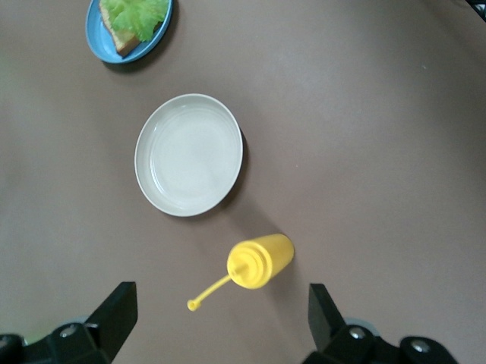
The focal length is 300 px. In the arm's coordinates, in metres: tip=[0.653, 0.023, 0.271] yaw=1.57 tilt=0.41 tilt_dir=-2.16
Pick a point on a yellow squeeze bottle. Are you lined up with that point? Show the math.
Yellow squeeze bottle: at (257, 259)
Going straight down, the gripper lands at: (300, 244)
Gap right in the picture ~ -0.020 m
Gap up in the picture ~ -0.001 m
Picture right, in the arm's axes = (cos(yaw), sin(yaw)) = (cos(1.57), sin(1.57)) = (0.001, 1.000)
Picture up, in the arm's axes = (-sin(yaw), cos(yaw)) = (-1.000, 0.001)
Move = gap right * picture right + gap up * picture up = -0.020 * (0.001, 1.000) + (-0.001) * (-1.000, 0.001) = (0.001, -0.020) m
Target = tip + move = (0.653, 0.023) + (0.001, -0.020) = (0.654, 0.003) m
Distance to move = sqrt(0.001**2 + (-0.020)**2) = 0.02002 m
Lined up (within 0.02 m)? 0.02002 >= 0.02, so no
